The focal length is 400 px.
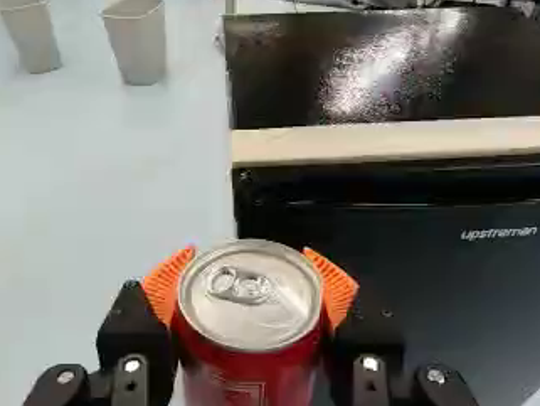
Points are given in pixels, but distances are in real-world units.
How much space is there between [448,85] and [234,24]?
1.048ft

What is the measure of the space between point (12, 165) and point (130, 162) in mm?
482

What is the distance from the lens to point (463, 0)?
86.31 inches

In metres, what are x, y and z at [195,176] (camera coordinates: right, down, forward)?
(-0.296, -0.108, 1.600)

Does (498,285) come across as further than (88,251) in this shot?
No

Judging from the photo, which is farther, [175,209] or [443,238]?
[175,209]

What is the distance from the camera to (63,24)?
2.918 meters

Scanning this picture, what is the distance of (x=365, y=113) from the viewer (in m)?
0.407

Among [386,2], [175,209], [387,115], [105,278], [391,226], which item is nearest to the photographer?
[391,226]

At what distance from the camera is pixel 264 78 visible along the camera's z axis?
1.538ft

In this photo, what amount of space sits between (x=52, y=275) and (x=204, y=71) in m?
1.529

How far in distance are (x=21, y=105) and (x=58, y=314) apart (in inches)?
54.07

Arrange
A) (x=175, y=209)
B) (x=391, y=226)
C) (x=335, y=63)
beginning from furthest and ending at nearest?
(x=175, y=209), (x=335, y=63), (x=391, y=226)

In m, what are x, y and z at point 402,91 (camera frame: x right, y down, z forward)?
(0.145, -0.122, 0.446)

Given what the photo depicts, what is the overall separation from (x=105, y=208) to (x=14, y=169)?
49.7 cm

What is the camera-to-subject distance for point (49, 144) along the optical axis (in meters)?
1.749

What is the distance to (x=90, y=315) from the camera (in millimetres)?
1109

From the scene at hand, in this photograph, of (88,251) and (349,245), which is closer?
(349,245)

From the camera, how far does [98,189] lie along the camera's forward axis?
1.522 meters

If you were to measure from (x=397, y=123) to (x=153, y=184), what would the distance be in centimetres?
129.6

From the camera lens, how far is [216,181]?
62.14 inches

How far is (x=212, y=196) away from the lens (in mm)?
1509

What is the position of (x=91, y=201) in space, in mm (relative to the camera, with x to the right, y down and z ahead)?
(-661, -6, 1470)
